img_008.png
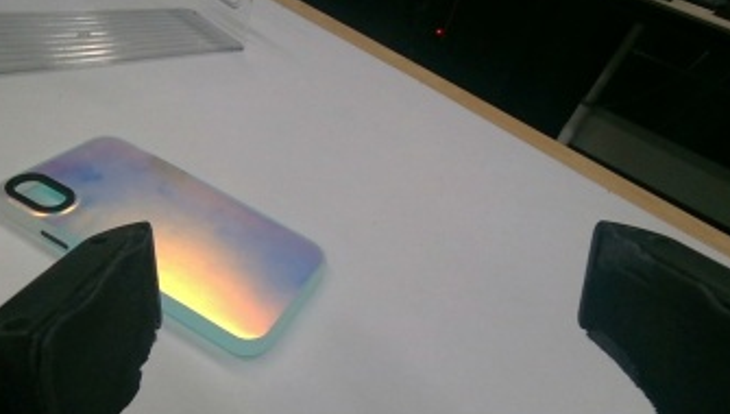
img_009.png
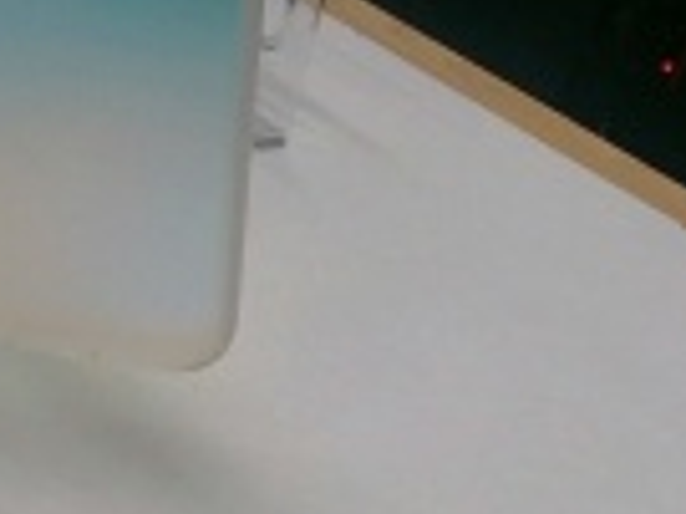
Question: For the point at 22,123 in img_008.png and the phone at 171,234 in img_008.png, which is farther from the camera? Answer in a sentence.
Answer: For the point at 22,123 in img_008.png versus the phone at 171,234 in img_008.png, the deeper object is the point at 22,123 in img_008.png.

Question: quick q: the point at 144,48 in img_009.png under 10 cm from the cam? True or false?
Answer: False.

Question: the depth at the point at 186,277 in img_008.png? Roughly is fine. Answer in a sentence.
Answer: The estimated depth of the point at 186,277 in img_008.png from the camera is 19 cm.

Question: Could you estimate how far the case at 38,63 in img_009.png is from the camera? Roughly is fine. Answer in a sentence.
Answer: From where the picture was taken, the case at 38,63 in img_009.png is about 18 cm away.

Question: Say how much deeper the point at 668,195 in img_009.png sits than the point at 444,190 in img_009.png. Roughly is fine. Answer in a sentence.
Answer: The depth gap between the point at 444,190 in img_009.png and the farther point at 668,195 in img_009.png is 12 cm.

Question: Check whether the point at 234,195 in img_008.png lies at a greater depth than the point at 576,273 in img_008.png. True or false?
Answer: False.

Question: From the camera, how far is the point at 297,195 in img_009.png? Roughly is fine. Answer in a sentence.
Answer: The depth of the point at 297,195 in img_009.png is 41 cm.

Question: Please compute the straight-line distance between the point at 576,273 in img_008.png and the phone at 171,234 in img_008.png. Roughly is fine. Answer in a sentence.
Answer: The vector from the point at 576,273 in img_008.png to the phone at 171,234 in img_008.png has a length of 24 cm.

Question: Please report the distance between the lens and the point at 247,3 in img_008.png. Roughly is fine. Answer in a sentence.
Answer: The camera sees the point at 247,3 in img_008.png at a depth of 41 cm.

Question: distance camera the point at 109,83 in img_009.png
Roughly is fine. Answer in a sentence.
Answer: Seen from the camera, the point at 109,83 in img_009.png lies at a depth of 18 cm.

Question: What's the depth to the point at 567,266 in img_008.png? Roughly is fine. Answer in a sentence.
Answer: The depth of the point at 567,266 in img_008.png is 31 cm.

